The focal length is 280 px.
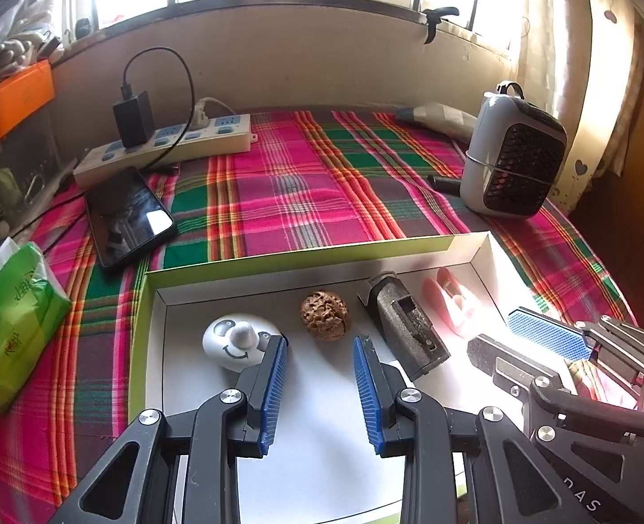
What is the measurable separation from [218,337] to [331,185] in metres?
0.19

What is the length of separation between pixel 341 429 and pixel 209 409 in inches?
3.31

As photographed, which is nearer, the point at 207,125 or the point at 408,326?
the point at 408,326

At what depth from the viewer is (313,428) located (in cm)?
12.4

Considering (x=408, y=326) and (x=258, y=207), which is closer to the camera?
(x=408, y=326)

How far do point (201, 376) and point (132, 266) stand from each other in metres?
0.11

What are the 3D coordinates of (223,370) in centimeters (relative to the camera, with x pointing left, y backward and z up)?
(5.6, -14.0, -6.1)

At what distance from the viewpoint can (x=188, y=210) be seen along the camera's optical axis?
22.7cm

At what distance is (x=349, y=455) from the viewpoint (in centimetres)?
11.5

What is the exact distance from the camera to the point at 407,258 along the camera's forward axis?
183 mm

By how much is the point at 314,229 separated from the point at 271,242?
0.04 m

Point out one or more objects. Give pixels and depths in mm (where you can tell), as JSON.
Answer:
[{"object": "grey desk fan", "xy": [514, 153], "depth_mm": 197}, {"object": "white power strip", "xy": [162, 145], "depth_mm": 271}, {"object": "pink plastic clip", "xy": [449, 305], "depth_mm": 163}, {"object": "black phone", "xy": [130, 217], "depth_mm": 205}, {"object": "green tissue pack", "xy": [11, 323]}, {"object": "brown wrinkled walnut", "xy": [325, 314], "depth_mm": 144}]

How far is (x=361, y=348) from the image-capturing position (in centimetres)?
10.6

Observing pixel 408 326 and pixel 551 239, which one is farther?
pixel 551 239

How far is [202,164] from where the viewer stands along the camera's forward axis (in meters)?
0.28

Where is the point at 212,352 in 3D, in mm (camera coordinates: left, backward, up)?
(56, -127, -46)

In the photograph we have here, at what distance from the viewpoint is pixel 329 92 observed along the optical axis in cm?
42.7

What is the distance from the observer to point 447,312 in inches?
6.55
